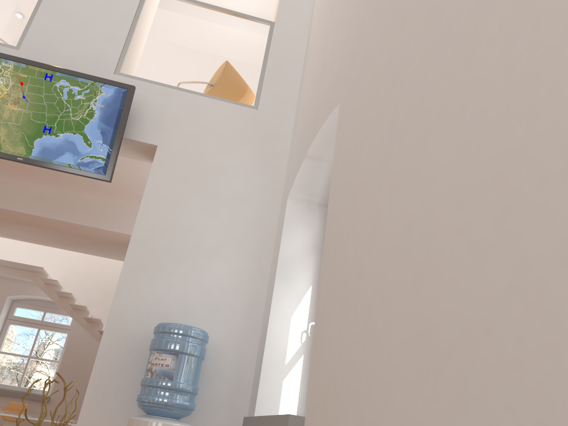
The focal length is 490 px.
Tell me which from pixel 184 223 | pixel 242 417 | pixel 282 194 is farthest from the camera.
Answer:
pixel 282 194

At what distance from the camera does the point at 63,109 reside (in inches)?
154

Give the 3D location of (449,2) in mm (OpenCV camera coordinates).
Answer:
(496, -630, 1473)

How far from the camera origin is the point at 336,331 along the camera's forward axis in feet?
6.10

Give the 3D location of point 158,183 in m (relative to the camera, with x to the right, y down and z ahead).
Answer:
(-1.03, -0.24, 4.03)

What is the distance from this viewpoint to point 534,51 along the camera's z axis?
980mm

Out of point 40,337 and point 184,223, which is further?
point 40,337

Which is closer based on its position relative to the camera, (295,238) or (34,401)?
(295,238)

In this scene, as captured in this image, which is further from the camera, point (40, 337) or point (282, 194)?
point (40, 337)

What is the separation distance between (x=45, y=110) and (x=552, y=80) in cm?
385

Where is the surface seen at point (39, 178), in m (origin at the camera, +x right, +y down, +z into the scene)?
(-3.02, -0.43, 6.09)

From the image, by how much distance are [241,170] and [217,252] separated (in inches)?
30.3

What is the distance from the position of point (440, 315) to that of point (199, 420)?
2768mm

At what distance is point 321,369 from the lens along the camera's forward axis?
1.95 m

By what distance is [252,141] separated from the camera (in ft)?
14.4

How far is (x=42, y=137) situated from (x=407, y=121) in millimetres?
3221

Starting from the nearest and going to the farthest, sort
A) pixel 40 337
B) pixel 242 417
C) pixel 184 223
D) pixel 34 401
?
pixel 242 417, pixel 184 223, pixel 34 401, pixel 40 337

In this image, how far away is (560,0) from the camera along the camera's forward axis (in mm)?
933

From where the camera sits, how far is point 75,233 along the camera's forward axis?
21.5 feet

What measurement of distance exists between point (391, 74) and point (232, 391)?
102 inches

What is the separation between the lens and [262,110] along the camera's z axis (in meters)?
4.53

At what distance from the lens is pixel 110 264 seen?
1001 centimetres

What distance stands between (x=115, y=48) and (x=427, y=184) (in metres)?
3.91
